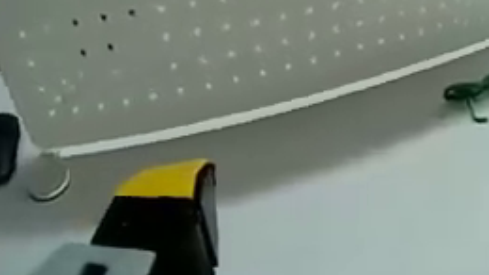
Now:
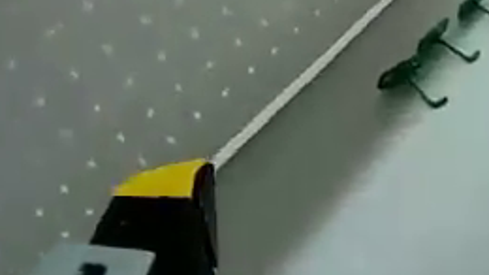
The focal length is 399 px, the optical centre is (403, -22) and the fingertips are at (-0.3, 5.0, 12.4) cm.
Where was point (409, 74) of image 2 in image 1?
[468, 96]
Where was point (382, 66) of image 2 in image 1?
[448, 82]
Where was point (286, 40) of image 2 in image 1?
[371, 44]
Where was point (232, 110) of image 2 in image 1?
[314, 75]
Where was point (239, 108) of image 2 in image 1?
[320, 77]
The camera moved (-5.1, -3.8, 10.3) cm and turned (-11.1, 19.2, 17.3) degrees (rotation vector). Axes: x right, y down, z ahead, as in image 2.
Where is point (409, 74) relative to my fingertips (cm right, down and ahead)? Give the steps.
Match in image 1: (468, 96)
Lens distortion: small
Without the rotation = (468, 96) rotated by (11.1, -19.2, -17.3) degrees = (354, 12)
Shift in y = 12 - 74 = -62 px
Pixels from centre = 12 - (-22) = 34 px
Depth = (focal length × move down - pixels from centre × move ahead) / shift = (399 × (-3.8) - 34 × 10.3) / (-62) = (-1516.2 - 350.2) / (-62) = -1866.4 / (-62) = 30.1 cm
Right of the camera ≈ 0.4 cm
Down from the camera ≈ 7.5 cm
From the fingertips = (right, down, depth) - fingertips = (0.4, 7.5, 30.1) - (-0.3, 5.0, 12.4) = (0.7, 2.5, 17.7) cm
If I closed now, would that point be between the fingertips? no
